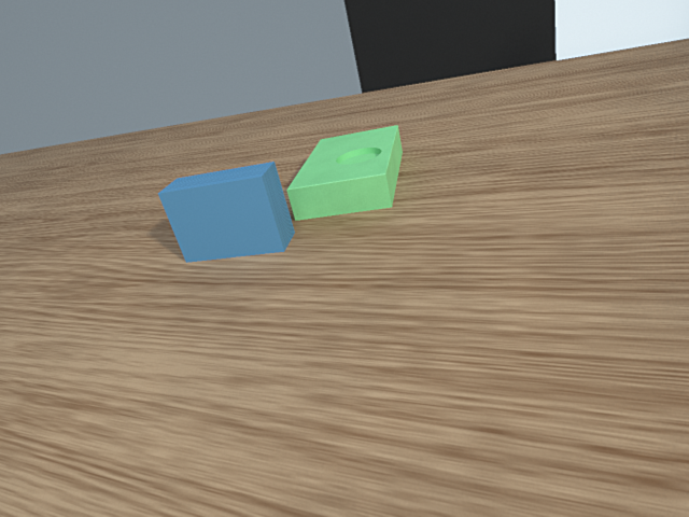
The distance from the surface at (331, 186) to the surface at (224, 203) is 63 millimeters.
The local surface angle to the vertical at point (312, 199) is 0 degrees.
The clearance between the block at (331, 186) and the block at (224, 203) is 17 millimeters.
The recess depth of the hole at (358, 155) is 4 millimeters.
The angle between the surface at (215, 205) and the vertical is 0 degrees.
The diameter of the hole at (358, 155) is 29 millimeters.
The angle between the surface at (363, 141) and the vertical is 90 degrees.
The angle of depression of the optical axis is 28 degrees.
